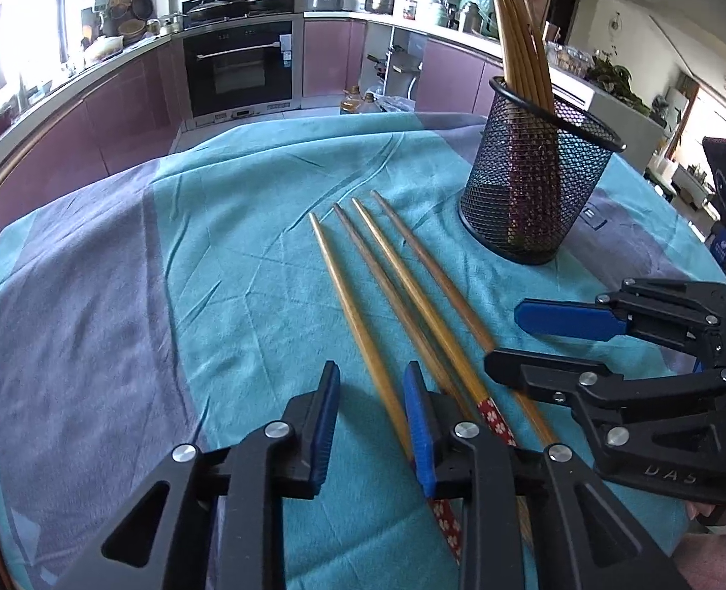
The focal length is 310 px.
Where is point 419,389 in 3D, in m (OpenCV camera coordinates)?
(0.019, 0.032, 0.101)

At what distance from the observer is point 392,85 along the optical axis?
1475mm

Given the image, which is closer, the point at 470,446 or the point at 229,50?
the point at 470,446

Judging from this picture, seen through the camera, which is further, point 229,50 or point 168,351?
point 229,50

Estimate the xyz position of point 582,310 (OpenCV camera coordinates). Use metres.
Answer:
(0.106, 0.008, 0.124)

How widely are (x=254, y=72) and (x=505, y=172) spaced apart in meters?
2.33

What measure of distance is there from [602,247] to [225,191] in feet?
0.98

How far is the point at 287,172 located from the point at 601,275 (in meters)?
0.25

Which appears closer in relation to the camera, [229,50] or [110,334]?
[110,334]

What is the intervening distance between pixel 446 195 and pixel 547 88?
0.11m

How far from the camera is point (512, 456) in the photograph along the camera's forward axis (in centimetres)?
6.6

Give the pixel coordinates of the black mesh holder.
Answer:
(545,188)

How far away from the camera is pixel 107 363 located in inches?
4.60

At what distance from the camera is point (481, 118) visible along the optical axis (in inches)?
12.62

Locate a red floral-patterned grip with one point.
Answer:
[491, 416]

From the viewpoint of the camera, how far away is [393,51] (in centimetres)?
131.9

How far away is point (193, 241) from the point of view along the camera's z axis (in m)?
0.17

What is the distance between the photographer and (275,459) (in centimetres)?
7.0

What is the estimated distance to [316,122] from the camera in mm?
255
